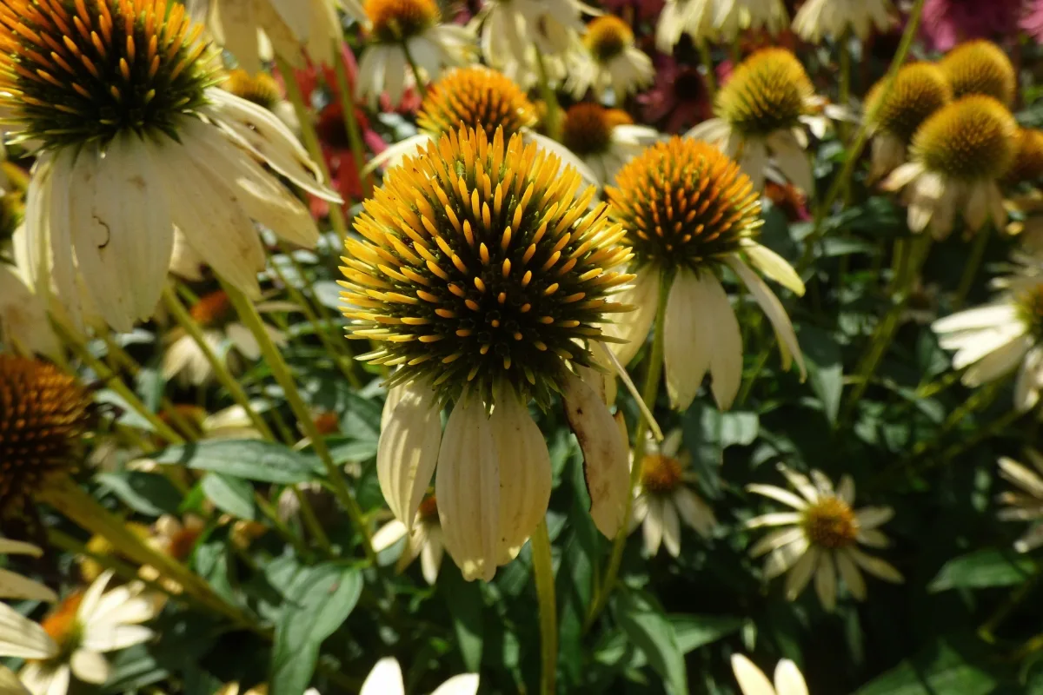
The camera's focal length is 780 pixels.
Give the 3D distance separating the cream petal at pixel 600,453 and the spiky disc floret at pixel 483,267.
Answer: 3.4 cm
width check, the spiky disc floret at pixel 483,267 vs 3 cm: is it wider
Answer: yes
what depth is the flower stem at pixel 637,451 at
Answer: 14.3 cm
